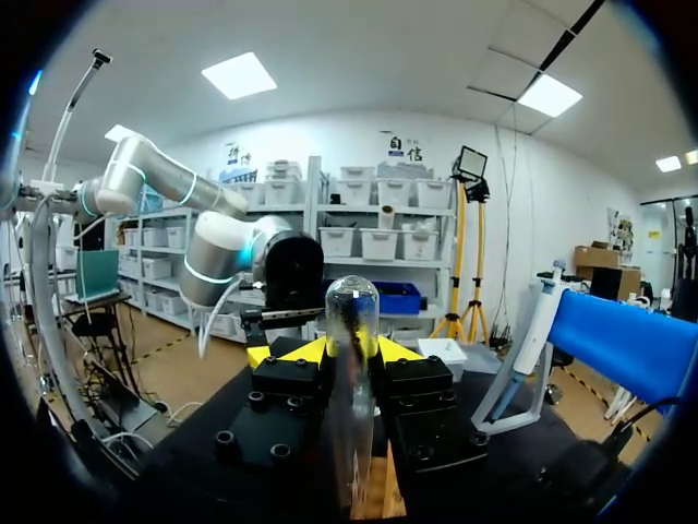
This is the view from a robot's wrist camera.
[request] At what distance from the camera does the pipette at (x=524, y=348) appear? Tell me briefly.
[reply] Relative to the camera, the pipette at (x=524, y=348) sits at a depth of 20.8 cm.
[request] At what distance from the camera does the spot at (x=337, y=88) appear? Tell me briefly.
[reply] Relative to the camera, the spot at (x=337, y=88) sits at a depth of 188.7 cm.
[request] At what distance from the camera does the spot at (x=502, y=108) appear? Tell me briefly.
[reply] Relative to the camera, the spot at (x=502, y=108) sits at a depth of 174.5 cm.
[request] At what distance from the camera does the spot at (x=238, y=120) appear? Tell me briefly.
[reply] Relative to the camera, the spot at (x=238, y=120) sits at a depth of 234.3 cm.
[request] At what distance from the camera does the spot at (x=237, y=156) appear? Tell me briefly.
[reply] Relative to the camera, the spot at (x=237, y=156) sits at a depth of 245.8 cm.
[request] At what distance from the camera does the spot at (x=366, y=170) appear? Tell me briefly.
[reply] Relative to the camera, the spot at (x=366, y=170) sits at a depth of 187.3 cm.
